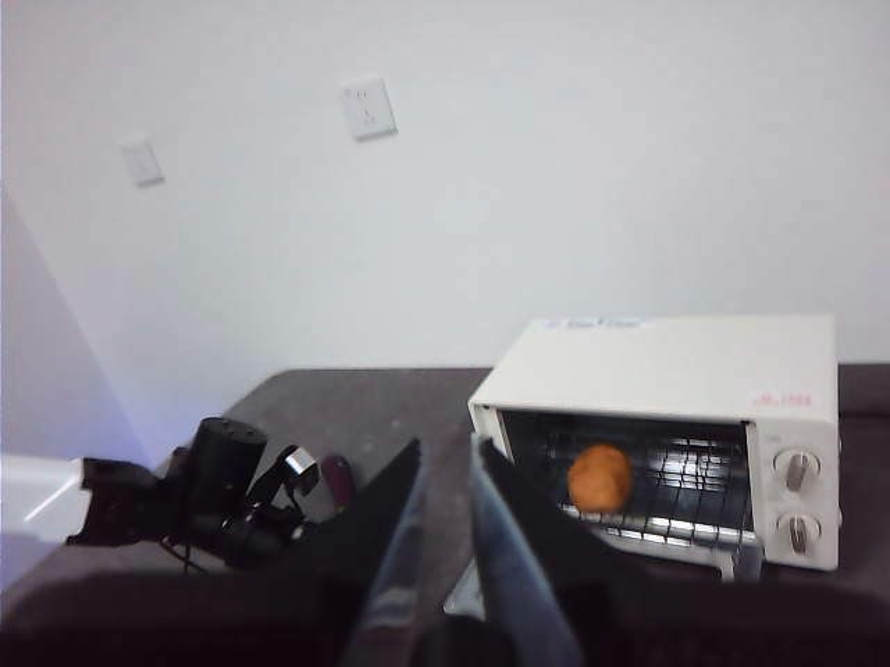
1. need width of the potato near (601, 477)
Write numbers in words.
Three inches
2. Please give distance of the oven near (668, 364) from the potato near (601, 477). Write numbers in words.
Six inches
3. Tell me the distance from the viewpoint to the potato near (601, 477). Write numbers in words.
Twenty-seven inches
